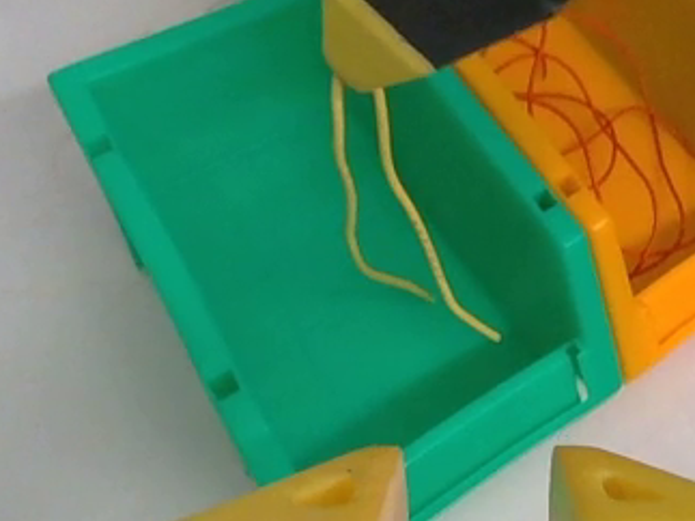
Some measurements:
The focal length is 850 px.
* **the hard plastic orange bin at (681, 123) horizontal offset from tool tip:** right: 0.09 metres
* **the hard plastic orange bin distance along gripper axis:** 0.28 metres
